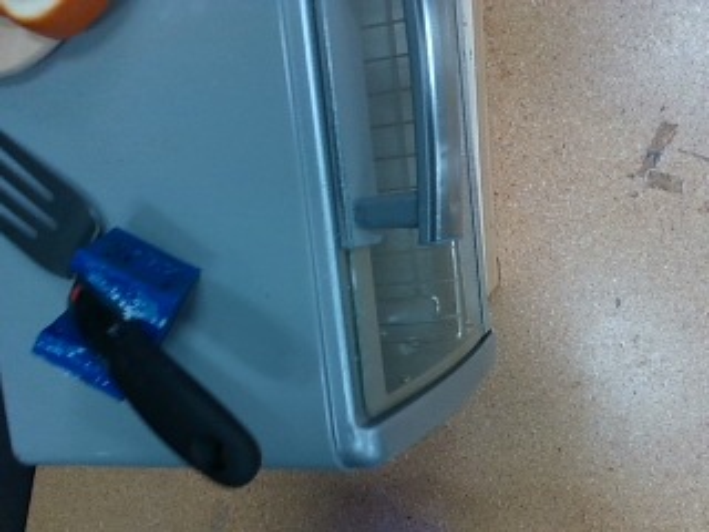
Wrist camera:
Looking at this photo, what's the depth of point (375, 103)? About 38.0 cm
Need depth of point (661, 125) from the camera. About 46.0 cm
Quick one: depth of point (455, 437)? About 53.1 cm
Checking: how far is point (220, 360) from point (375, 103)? About 17.0 cm
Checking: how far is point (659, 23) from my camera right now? About 45.3 cm
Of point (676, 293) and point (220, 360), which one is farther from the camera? Point (676, 293)
